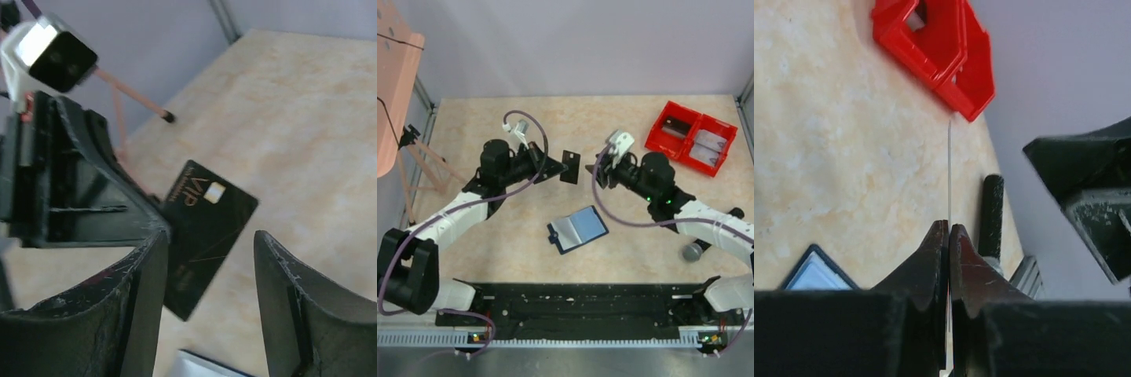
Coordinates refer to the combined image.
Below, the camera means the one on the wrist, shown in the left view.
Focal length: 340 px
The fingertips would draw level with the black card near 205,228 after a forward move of 1.3 in.
